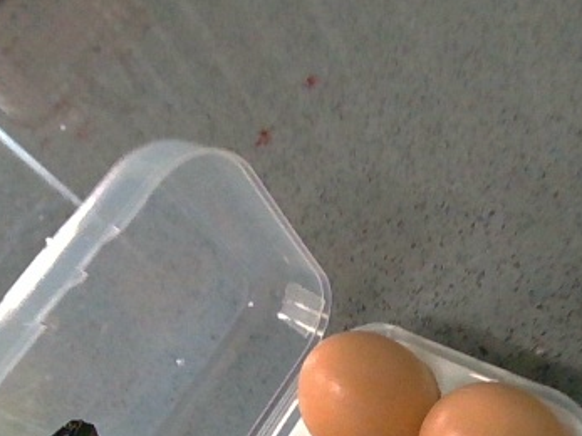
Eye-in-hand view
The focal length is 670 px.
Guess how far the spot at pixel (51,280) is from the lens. ~159 mm
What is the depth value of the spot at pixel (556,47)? ~319 mm
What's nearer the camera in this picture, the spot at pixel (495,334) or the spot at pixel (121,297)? The spot at pixel (121,297)
